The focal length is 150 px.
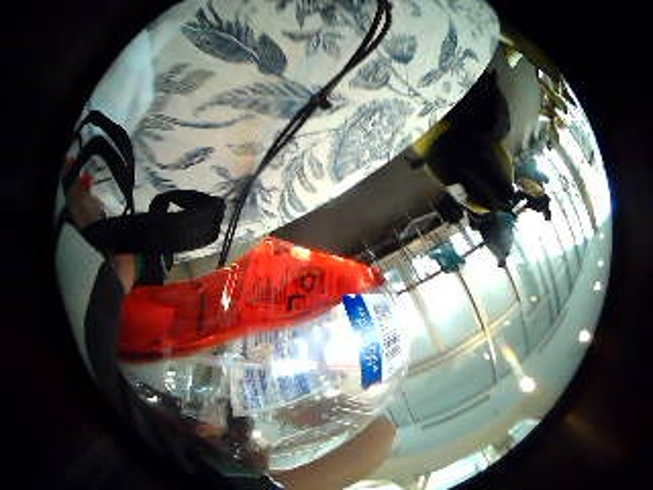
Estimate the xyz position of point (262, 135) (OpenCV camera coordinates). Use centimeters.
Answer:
(-5.9, -8.6, 10.9)

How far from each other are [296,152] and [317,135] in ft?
0.08

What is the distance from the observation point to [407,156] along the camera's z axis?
2.010 feet

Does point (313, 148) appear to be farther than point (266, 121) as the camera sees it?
Yes

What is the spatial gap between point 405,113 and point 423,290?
11.197ft

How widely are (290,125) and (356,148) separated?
77 mm

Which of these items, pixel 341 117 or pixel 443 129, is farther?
pixel 443 129

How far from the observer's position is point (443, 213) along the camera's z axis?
2.12 metres

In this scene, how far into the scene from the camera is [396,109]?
123 millimetres

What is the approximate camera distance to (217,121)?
3.19 inches

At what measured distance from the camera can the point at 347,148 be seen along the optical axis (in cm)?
15.2

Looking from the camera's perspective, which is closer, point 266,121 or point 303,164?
point 266,121

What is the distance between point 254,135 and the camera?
0.11m

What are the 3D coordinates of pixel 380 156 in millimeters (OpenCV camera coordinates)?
(62, -101, 176)

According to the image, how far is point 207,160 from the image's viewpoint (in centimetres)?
10.3

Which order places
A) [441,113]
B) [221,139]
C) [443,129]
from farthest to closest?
1. [443,129]
2. [441,113]
3. [221,139]

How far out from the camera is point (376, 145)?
0.16 meters

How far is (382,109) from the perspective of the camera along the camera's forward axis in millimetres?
121

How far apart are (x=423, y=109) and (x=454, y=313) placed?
376.6cm

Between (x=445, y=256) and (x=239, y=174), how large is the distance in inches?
127.41

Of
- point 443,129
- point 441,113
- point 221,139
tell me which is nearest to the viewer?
point 221,139

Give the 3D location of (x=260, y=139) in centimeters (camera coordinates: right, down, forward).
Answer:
(-6.1, -8.3, 11.2)

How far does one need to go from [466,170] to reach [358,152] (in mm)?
667
